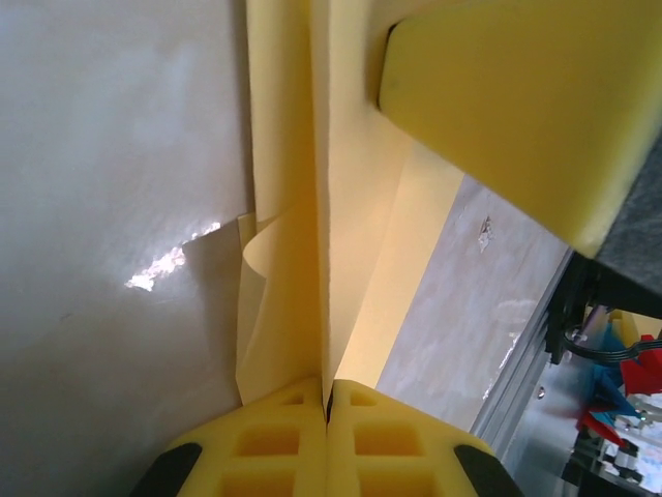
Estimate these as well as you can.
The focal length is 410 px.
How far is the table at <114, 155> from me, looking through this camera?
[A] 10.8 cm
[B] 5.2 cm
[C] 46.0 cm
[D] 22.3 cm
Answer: B
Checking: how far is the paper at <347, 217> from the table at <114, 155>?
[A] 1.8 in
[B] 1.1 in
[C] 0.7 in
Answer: A
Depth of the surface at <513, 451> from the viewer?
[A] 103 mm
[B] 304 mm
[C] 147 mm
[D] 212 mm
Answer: B
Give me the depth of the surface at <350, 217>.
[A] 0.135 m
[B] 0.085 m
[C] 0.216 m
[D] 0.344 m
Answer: B
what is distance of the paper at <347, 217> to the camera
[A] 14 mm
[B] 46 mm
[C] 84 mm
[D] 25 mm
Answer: C
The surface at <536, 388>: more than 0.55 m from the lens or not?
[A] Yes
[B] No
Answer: B
